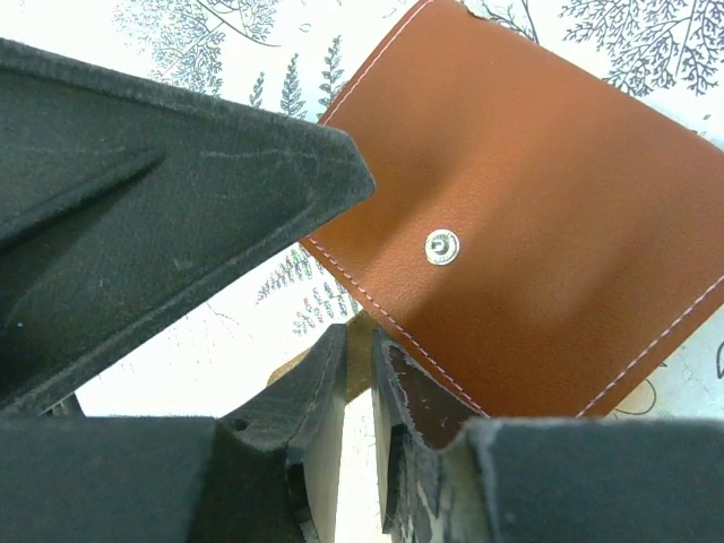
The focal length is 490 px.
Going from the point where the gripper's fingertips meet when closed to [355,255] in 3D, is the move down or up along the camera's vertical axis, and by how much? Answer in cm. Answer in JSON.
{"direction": "up", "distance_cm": 2.4}

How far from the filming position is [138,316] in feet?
0.256

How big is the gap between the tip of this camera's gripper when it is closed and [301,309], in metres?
0.033

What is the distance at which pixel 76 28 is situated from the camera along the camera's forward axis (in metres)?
0.283

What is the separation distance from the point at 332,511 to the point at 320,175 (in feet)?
0.240

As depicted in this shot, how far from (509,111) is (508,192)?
0.020 metres

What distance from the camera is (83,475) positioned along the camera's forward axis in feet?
0.102

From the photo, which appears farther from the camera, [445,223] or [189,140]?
[445,223]

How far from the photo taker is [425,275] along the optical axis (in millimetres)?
123

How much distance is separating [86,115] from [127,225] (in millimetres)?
17

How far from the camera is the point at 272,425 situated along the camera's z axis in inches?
2.91

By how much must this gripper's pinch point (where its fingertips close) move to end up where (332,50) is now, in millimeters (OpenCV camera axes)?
(-9, -98, 24)

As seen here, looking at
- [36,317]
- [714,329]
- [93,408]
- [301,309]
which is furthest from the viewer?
[93,408]

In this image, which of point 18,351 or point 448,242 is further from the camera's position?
point 448,242

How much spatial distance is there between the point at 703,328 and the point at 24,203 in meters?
0.133

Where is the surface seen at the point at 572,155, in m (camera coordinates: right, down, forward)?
(0.048, -0.027, 0.112)

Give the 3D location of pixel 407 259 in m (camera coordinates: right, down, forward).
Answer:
(0.012, -0.003, 0.125)

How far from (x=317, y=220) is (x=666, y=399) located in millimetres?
90

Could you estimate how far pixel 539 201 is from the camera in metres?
0.114

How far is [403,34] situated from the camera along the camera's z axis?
13.3 cm

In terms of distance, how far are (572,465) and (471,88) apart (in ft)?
0.362

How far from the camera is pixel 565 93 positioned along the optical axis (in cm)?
11.5

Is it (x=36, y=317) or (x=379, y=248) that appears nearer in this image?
(x=36, y=317)

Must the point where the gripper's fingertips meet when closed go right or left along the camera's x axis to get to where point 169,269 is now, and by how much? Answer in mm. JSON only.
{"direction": "left", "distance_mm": 30}

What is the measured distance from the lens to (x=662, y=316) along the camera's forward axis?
102 millimetres

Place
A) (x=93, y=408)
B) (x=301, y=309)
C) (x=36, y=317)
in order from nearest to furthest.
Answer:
(x=36, y=317)
(x=301, y=309)
(x=93, y=408)

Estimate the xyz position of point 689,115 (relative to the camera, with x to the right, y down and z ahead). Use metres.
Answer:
(0.075, -0.036, 0.112)
